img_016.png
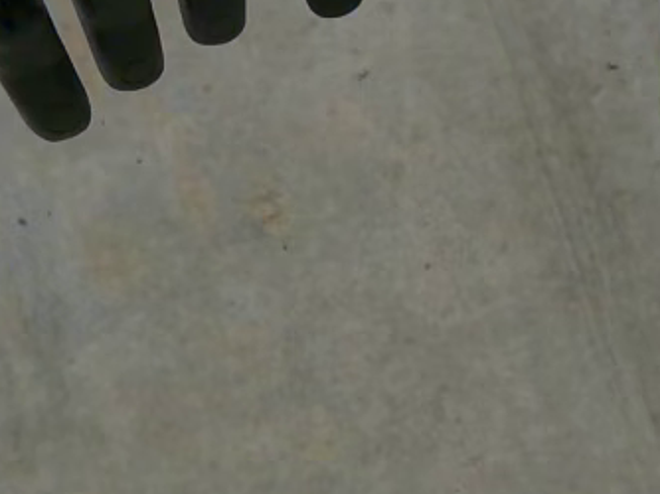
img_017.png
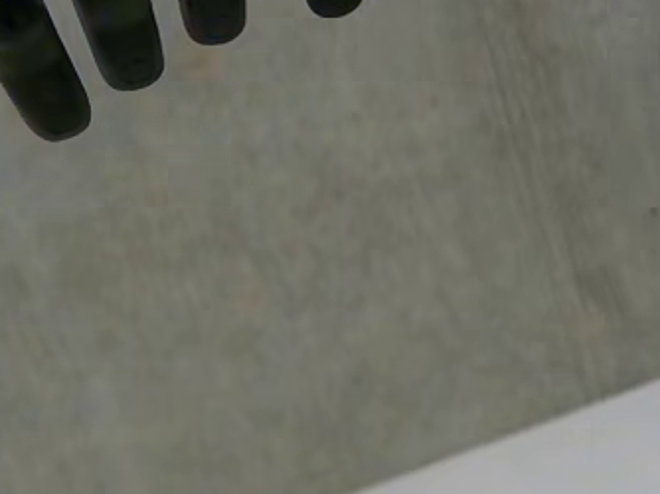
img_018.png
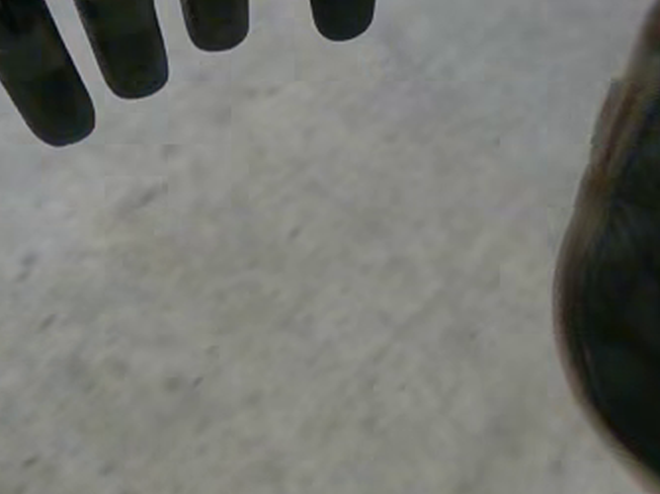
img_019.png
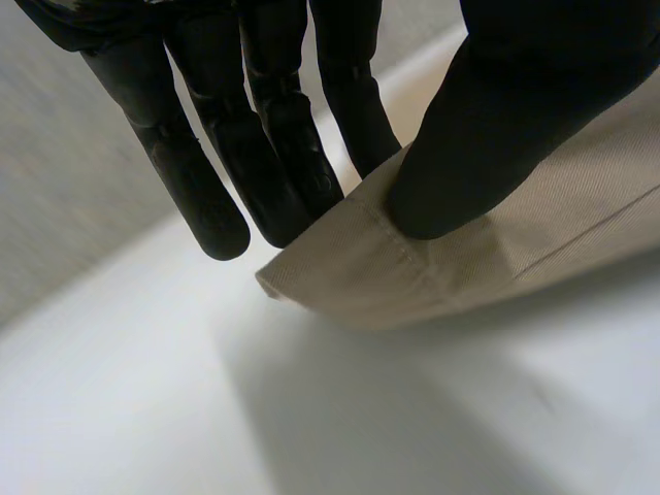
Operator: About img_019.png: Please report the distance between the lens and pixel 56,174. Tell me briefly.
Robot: Close to 0.485 m.
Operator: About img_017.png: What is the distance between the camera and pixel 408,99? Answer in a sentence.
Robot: I'd estimate 0.677 m.
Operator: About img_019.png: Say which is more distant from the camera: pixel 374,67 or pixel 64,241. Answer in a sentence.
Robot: It's pixel 374,67.
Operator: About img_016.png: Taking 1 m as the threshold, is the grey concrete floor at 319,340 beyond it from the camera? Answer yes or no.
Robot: no
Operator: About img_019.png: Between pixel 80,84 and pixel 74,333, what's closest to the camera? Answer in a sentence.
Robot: Pixel 74,333 is nearer.
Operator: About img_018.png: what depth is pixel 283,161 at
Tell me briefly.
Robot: Close to 0.826 m.
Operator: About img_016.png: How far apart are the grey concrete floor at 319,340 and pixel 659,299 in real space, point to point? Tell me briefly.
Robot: About 0.306 m.
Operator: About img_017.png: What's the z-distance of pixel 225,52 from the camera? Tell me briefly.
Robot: Close to 0.659 m.
